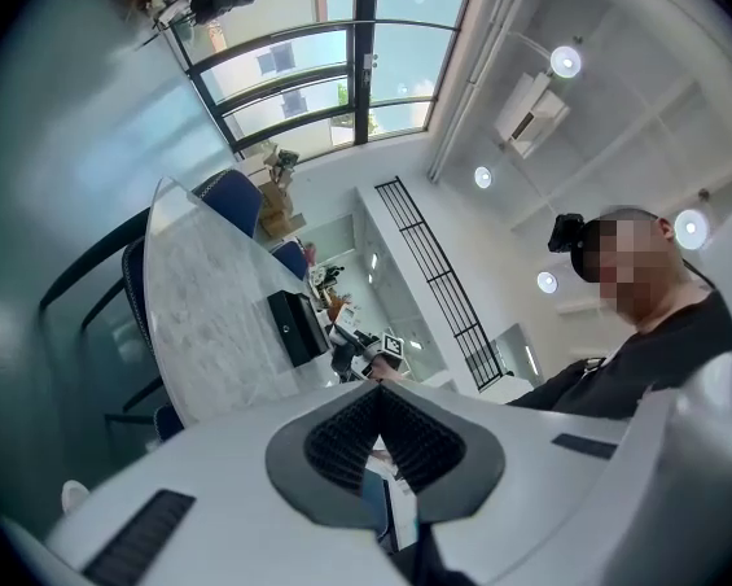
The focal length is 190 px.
What's the depth to the spot at 543,182?
(A) 5.88 m
(B) 1.53 m
(C) 3.00 m
C
Checking: how far is the spot at 406,113 from my camera right now?
(A) 6.03 m
(B) 3.29 m
(C) 1.80 m
(D) 11.04 m
B
Tell me how far it is between the spot at 490,243 and the spot at 406,113.
(A) 3.78 m
(B) 5.95 m
(C) 2.40 m
(D) 1.52 m
A
